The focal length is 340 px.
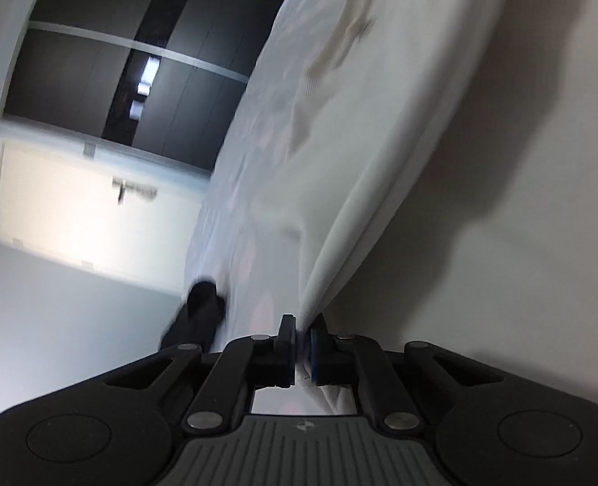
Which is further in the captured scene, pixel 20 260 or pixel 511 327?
pixel 20 260

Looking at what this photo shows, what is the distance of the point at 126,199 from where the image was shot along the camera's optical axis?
212.3cm

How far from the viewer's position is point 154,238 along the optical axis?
2.296 metres

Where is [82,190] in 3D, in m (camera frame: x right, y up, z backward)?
(-1.535, 0.368, -1.994)

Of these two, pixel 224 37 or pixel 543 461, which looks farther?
pixel 224 37

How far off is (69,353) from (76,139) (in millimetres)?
1405

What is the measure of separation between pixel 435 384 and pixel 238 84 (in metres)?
2.305

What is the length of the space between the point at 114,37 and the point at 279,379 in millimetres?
2445

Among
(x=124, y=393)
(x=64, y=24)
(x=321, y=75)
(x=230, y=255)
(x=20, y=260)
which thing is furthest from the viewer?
(x=20, y=260)

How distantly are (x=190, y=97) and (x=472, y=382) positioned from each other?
2319 millimetres

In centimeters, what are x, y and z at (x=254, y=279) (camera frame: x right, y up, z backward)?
(-5.1, -4.2, -38.1)

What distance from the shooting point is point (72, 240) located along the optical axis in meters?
2.106

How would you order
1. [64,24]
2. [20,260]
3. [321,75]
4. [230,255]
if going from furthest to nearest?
1. [20,260]
2. [64,24]
3. [230,255]
4. [321,75]

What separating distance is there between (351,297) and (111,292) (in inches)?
95.34

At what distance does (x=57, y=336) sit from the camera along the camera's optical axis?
5.020ft

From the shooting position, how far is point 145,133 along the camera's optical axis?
2.032 meters

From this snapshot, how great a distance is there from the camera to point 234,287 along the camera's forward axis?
1.504ft

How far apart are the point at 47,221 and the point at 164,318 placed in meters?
1.173

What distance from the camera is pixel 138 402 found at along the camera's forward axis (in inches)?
2.43

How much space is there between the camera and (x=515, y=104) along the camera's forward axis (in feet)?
0.351

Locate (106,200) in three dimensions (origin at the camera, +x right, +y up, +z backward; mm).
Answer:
(-1362, 301, -2079)

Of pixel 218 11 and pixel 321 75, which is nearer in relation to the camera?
pixel 321 75

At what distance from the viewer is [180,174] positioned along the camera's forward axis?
85.04 inches
